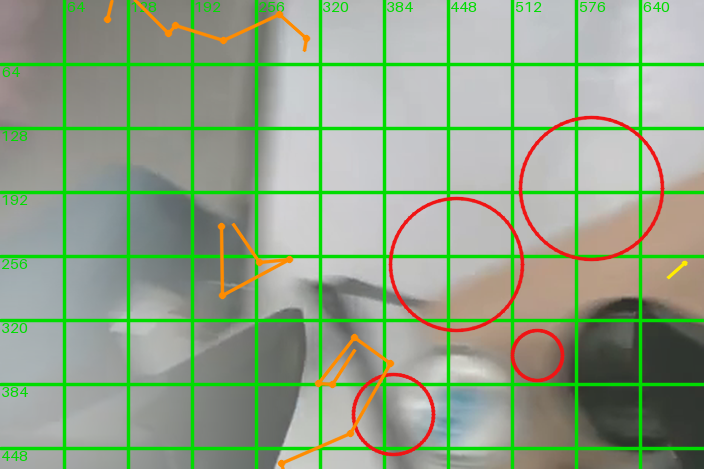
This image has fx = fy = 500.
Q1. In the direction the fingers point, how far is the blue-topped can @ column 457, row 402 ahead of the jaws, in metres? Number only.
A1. 0.080

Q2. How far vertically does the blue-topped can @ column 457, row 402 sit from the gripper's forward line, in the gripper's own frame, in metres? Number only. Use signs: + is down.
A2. 0.077

